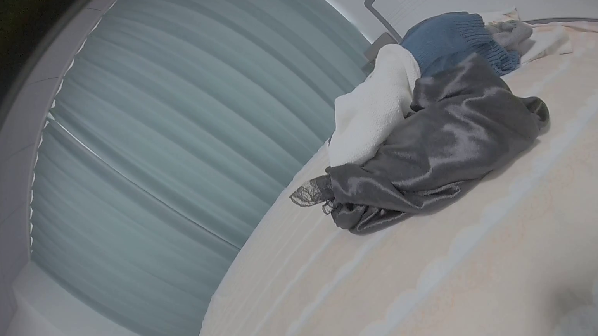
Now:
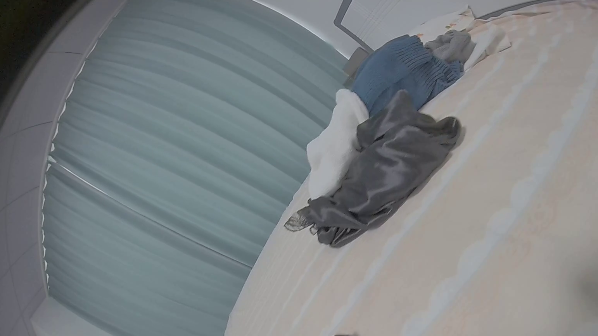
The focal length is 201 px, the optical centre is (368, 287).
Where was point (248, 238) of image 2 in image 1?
[241, 218]
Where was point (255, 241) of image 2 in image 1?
[247, 222]
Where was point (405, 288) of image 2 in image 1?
[504, 312]
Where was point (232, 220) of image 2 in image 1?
[226, 197]
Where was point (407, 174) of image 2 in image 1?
[491, 147]
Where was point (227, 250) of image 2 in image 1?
[217, 229]
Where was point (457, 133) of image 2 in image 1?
[545, 118]
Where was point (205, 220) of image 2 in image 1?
[197, 194]
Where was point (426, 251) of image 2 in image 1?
[535, 259]
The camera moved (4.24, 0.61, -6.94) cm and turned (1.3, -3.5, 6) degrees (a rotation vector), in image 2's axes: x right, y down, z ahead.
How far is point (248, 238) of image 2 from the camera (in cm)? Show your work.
Match in image 1: (241, 218)
Lens distortion: too large to triangulate
Depth ≈ 140.2 cm
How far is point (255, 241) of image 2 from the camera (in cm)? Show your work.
Match in image 1: (247, 222)
Lens distortion: too large to triangulate
Depth ≈ 143.3 cm
